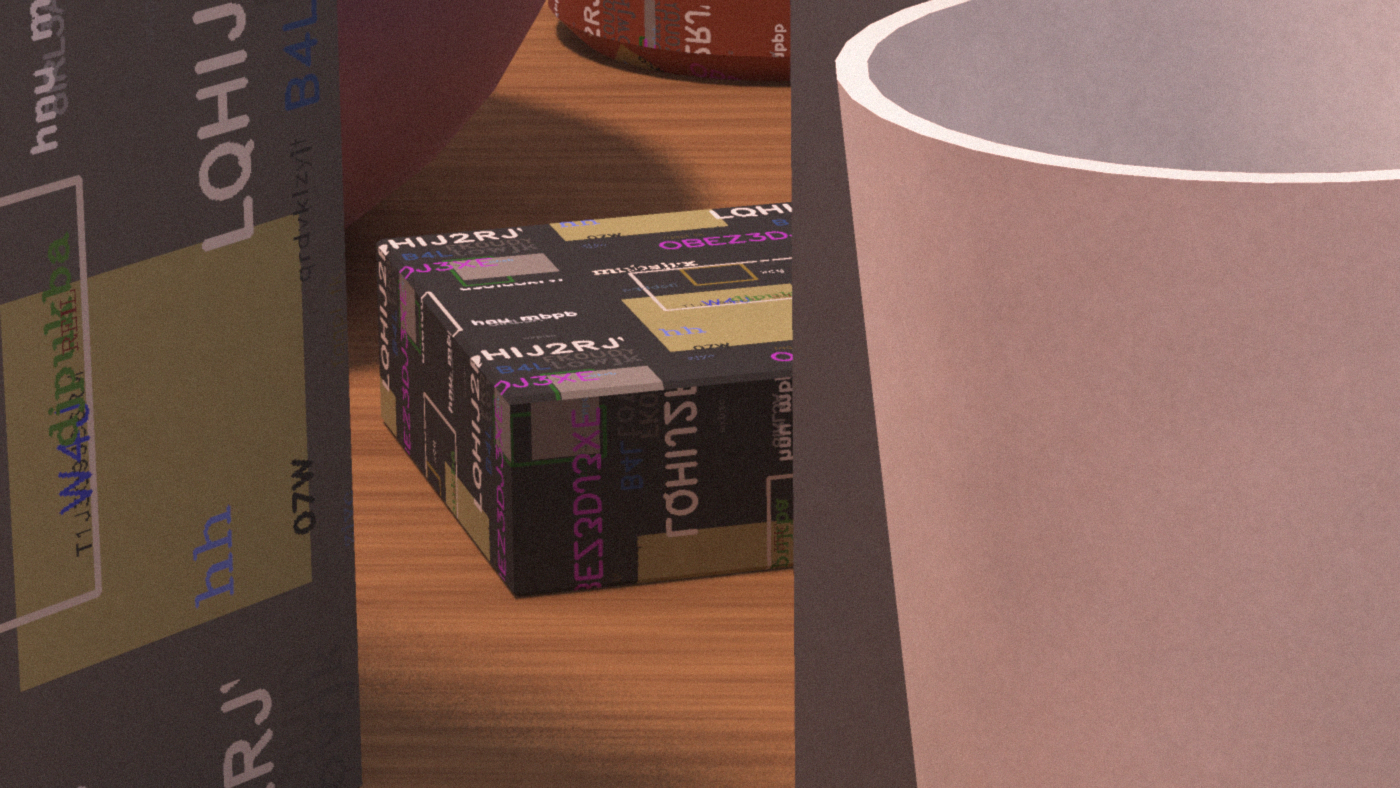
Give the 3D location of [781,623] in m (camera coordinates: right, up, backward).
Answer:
(0.010, -0.029, -0.705)

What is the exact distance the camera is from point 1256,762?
0.506m

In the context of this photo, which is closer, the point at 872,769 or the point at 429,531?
the point at 872,769

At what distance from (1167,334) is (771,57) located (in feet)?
1.539

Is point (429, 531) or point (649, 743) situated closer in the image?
point (649, 743)

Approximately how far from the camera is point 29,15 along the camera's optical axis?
1.924 feet

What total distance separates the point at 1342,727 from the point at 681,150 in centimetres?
42.6

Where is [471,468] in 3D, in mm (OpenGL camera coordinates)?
(-30, -10, -731)

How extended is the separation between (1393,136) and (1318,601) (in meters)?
0.074

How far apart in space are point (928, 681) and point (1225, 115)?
7.2 cm

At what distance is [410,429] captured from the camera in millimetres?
766

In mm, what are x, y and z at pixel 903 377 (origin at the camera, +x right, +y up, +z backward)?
(19, 2, -514)

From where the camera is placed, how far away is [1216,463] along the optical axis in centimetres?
49.4

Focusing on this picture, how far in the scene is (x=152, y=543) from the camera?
617 millimetres

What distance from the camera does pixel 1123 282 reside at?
19.27 inches

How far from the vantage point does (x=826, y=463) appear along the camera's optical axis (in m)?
0.601

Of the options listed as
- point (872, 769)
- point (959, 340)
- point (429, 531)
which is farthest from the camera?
point (429, 531)

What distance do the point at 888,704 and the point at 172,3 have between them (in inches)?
4.34

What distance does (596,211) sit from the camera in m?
0.886

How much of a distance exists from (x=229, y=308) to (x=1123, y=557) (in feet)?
0.497

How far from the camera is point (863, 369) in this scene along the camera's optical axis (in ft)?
1.954

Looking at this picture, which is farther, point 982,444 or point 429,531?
point 429,531

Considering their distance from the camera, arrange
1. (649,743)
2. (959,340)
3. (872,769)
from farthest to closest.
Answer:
(649,743) > (872,769) > (959,340)
